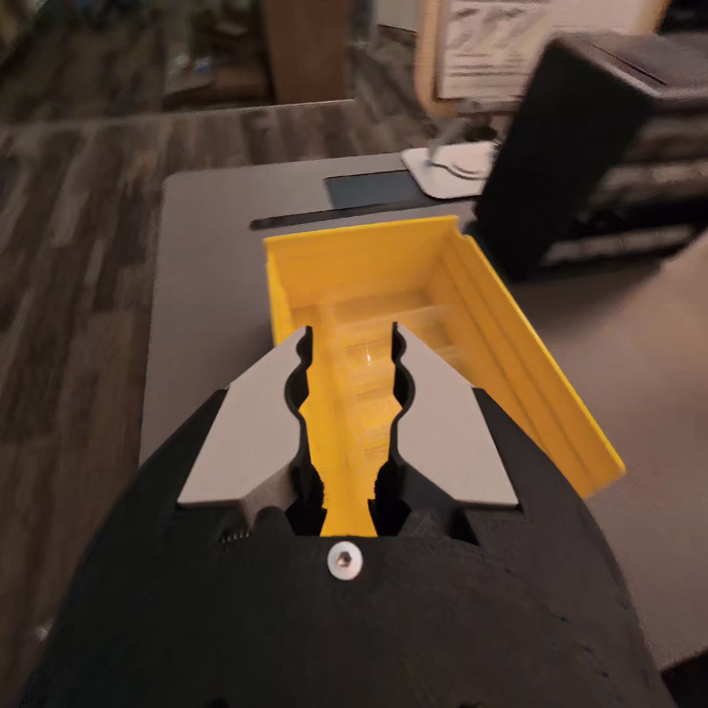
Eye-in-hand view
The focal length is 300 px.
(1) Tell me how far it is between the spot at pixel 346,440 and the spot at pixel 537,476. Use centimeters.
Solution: ~24.7 cm
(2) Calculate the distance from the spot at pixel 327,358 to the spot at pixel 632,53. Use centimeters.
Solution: ~42.7 cm
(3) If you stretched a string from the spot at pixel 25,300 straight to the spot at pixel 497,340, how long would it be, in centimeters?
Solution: ~184.4 cm
